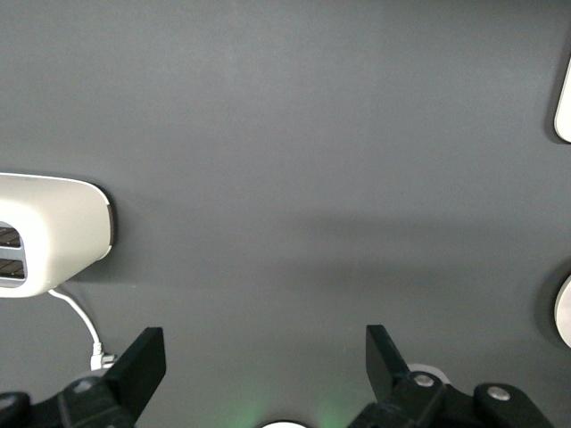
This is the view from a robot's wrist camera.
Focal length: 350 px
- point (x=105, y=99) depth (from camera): 52.3 centimetres
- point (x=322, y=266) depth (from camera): 58.1 centimetres
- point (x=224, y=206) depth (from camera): 56.0 centimetres
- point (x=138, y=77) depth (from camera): 51.3 centimetres
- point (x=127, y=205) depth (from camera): 56.7 centimetres
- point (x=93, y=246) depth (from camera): 52.0 centimetres
